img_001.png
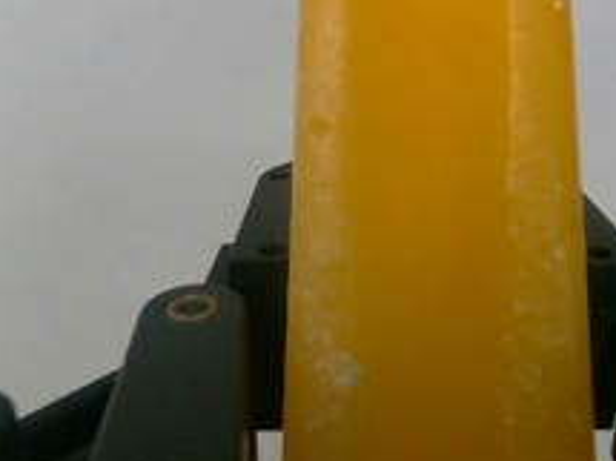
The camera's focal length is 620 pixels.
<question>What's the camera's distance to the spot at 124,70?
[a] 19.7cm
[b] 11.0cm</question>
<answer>[a] 19.7cm</answer>
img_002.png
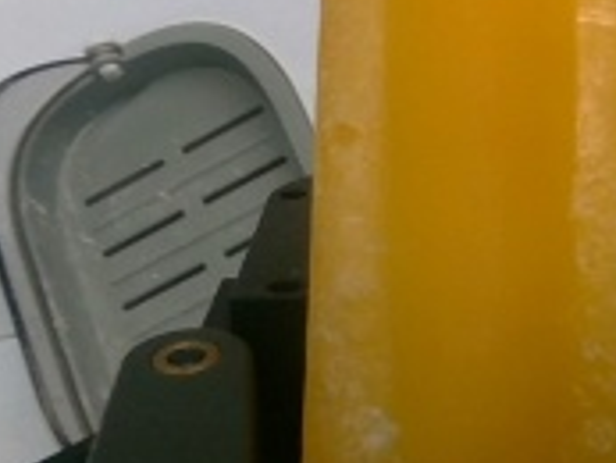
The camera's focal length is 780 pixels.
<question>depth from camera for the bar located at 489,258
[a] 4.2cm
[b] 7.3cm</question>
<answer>[b] 7.3cm</answer>
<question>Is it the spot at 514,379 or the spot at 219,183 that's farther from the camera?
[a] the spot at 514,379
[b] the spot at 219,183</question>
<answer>[b] the spot at 219,183</answer>
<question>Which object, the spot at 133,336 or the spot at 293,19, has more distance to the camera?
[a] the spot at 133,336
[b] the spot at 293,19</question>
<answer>[b] the spot at 293,19</answer>
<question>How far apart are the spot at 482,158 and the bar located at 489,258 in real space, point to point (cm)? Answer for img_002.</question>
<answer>1.0cm</answer>
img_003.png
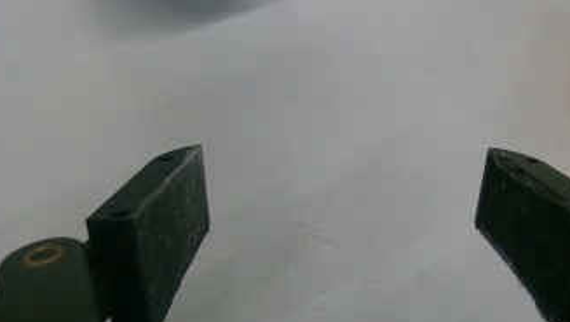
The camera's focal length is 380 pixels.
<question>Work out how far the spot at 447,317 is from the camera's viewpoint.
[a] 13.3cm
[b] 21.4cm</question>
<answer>[a] 13.3cm</answer>
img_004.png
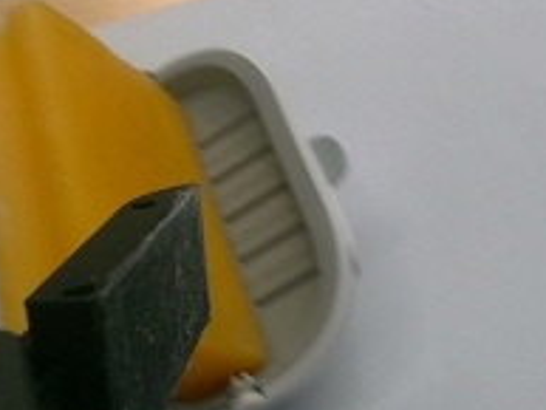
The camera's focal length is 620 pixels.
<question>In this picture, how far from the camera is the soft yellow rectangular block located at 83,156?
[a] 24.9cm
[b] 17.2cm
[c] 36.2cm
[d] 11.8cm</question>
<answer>[b] 17.2cm</answer>
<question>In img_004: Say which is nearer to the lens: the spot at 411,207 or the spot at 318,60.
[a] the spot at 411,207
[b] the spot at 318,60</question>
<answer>[a] the spot at 411,207</answer>
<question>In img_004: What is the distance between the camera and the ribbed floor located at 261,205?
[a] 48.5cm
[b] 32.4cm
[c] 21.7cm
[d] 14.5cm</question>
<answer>[c] 21.7cm</answer>
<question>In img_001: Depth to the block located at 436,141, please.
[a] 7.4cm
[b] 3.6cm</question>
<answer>[a] 7.4cm</answer>
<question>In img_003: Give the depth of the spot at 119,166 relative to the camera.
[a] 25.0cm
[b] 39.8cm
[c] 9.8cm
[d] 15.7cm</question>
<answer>[d] 15.7cm</answer>
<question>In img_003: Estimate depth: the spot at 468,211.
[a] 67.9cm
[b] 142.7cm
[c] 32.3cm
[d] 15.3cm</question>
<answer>[d] 15.3cm</answer>
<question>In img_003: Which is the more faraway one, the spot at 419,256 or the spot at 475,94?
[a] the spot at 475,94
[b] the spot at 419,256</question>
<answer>[a] the spot at 475,94</answer>
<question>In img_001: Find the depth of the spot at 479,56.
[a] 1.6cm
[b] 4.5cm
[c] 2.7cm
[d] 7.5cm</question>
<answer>[d] 7.5cm</answer>
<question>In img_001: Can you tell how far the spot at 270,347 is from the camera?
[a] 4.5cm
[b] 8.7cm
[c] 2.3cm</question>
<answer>[b] 8.7cm</answer>
